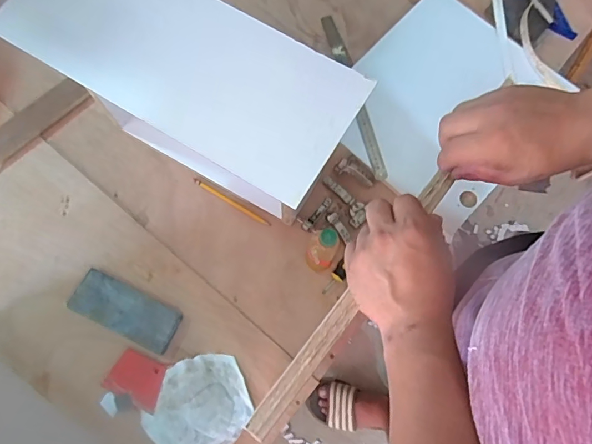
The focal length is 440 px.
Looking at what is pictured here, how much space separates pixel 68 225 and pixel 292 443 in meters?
0.747

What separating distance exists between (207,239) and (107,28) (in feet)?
1.412

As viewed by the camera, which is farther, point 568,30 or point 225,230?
point 568,30

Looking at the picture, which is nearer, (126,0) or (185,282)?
(126,0)

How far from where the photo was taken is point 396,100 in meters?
0.883

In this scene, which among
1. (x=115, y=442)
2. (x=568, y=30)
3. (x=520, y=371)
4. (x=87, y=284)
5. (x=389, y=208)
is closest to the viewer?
(x=520, y=371)

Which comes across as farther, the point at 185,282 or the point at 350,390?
the point at 350,390

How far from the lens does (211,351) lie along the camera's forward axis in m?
0.802

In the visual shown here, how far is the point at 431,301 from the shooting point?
0.357m

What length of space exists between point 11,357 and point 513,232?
47.41 inches

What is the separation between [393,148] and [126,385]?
669mm

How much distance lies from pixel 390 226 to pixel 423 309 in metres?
0.074

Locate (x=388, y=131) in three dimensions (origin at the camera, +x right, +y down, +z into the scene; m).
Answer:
(0.186, -0.183, 0.886)

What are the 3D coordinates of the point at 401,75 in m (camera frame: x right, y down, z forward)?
(0.214, -0.296, 0.889)

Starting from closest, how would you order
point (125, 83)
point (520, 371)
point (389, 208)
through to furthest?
point (520, 371) < point (389, 208) < point (125, 83)

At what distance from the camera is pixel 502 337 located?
261mm

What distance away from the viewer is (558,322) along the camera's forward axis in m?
0.224

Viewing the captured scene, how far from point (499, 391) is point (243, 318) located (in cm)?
61.6

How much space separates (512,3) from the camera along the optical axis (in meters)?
0.973

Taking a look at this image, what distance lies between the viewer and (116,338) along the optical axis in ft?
2.720

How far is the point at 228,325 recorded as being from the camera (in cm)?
82.0

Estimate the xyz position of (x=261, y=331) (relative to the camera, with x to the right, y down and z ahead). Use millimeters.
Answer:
(-65, 205, 822)

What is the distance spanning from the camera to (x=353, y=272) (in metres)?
0.394
